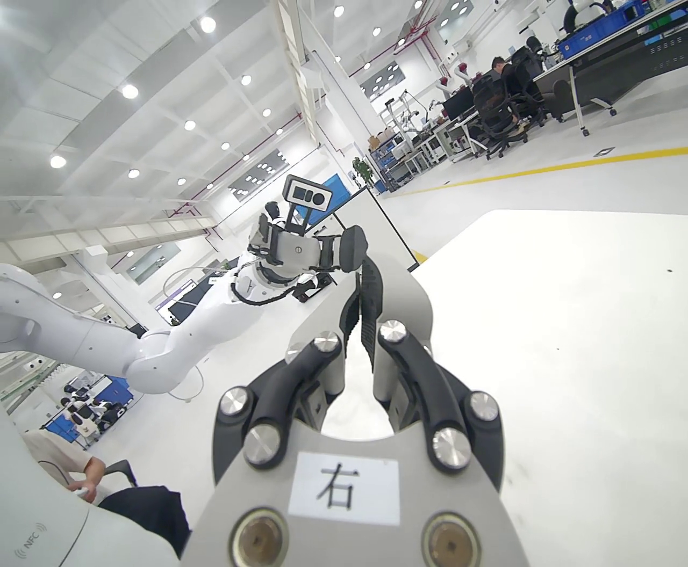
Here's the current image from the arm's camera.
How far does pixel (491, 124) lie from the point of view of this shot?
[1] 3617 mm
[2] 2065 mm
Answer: 1
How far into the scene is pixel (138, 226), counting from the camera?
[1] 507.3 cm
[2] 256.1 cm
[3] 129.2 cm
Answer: 1
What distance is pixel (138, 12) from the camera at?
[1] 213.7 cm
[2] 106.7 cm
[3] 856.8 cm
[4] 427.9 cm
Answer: 1
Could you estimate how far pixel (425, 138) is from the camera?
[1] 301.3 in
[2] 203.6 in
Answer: 2
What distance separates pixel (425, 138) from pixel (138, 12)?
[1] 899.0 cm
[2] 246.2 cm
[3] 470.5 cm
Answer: 3
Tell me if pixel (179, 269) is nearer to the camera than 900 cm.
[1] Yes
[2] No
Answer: 1
